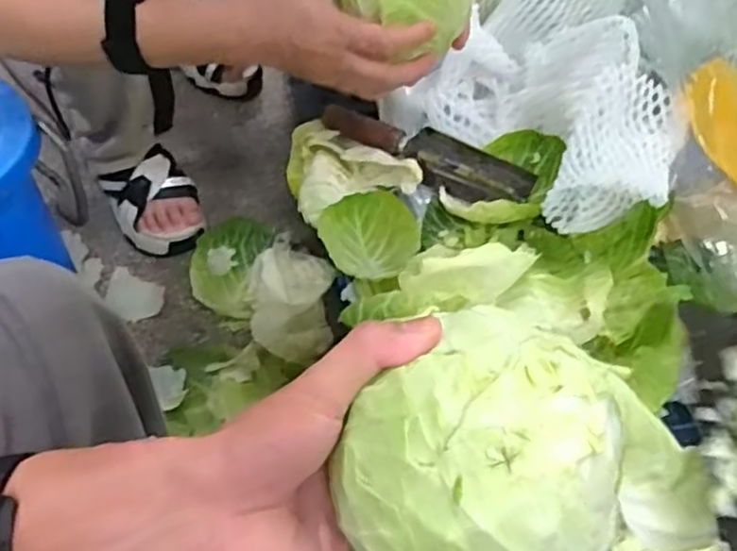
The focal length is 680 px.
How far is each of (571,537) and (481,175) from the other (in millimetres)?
531

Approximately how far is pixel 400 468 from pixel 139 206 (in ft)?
2.222

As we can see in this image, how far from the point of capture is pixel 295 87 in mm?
1053

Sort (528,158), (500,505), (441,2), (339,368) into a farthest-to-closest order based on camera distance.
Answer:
(528,158) > (441,2) > (339,368) > (500,505)

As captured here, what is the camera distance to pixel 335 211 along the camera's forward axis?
0.693 meters

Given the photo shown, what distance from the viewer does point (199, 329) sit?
835 mm

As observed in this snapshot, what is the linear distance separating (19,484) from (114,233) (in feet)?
2.292

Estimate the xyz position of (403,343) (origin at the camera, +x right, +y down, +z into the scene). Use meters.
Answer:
(0.015, 0.029, 0.286)

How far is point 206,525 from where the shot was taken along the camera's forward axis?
264 millimetres

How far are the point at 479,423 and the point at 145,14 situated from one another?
37.1 cm

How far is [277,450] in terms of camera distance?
10.64 inches

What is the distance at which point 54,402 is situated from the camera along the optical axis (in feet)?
1.089

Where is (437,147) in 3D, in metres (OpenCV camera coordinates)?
(0.076, -0.141, 0.756)

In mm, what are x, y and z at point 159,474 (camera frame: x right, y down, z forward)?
(-81, 77, 266)

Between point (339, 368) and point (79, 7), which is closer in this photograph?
point (339, 368)

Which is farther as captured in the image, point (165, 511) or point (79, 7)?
point (79, 7)

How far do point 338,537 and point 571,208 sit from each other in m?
0.416

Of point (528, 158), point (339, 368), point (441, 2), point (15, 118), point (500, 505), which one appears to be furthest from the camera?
point (528, 158)

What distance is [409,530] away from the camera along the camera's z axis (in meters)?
0.261

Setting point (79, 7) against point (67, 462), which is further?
point (79, 7)

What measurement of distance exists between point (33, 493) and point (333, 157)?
541 mm

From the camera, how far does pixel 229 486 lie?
0.873 feet

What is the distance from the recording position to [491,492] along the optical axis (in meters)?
0.254
